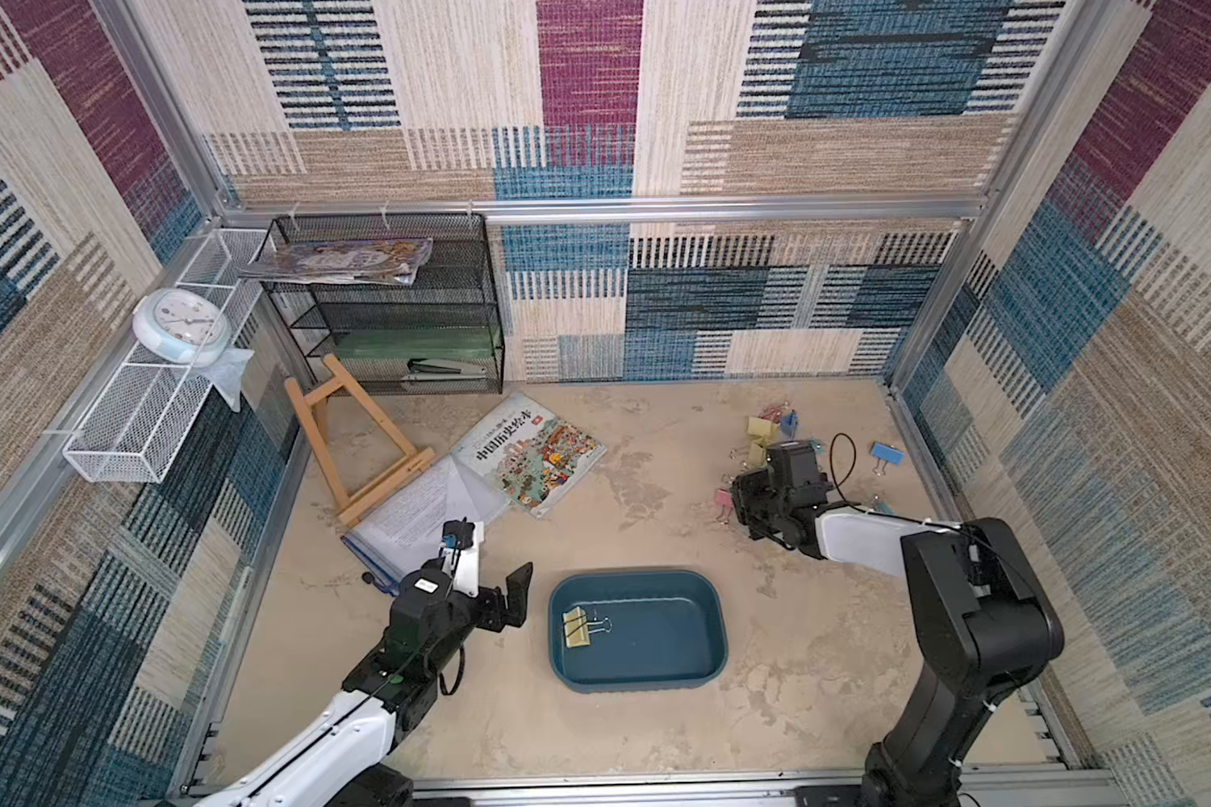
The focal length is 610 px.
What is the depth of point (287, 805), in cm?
46.9
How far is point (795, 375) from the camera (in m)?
1.265
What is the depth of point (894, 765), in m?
0.648
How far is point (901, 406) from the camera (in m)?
1.244
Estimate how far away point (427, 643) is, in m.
0.655
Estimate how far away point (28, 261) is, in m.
0.631
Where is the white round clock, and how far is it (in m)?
(184, 326), 0.764 m
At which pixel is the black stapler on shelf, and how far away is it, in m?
(419, 368), 1.125 m
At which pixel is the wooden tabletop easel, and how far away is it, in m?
(412, 461), 1.053 m
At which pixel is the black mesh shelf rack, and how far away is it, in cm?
(437, 332), 111.5 cm
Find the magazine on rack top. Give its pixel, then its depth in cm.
(361, 261), 88.2 cm
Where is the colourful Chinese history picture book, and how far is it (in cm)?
(528, 454), 111.5 cm
